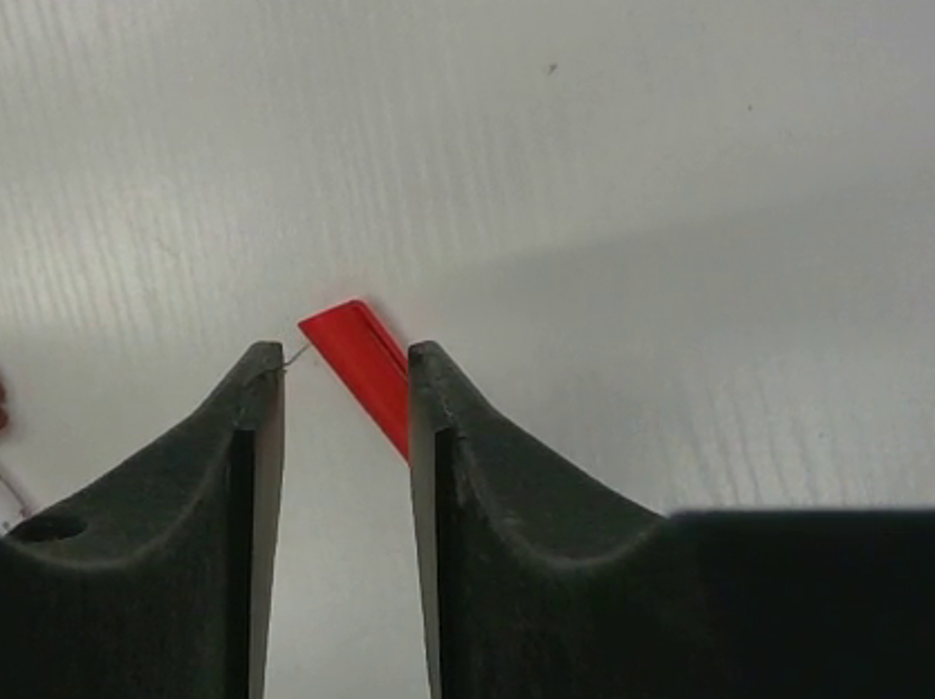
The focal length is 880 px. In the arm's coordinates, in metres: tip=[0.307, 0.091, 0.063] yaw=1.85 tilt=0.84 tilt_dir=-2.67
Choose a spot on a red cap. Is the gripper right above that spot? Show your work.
Red cap: at (348, 334)
Going straight down, the gripper lands at: (392, 322)
Offset right in the image ≈ -0.009 m
Offset up in the image ≈ -0.003 m
Image right, in the arm's axes = (cos(yaw), sin(yaw)) = (cos(1.85), sin(1.85)) = (-0.276, 0.961)
Image up, in the arm's axes = (-sin(yaw), cos(yaw)) = (-0.961, -0.276)
Move = offset right × image right + offset up × image up = -0.009 × (-0.276, 0.961) + (-0.003) × (-0.961, -0.276) = (0.005, -0.008) m
New position = tip + move = (0.307, 0.091) + (0.005, -0.008) = (0.312, 0.083) m
Length of the move = √(0.005² + (-0.008)²) = 0.009 m
Lined up (within 0.02 m)? 0.009 < 0.02, so yes
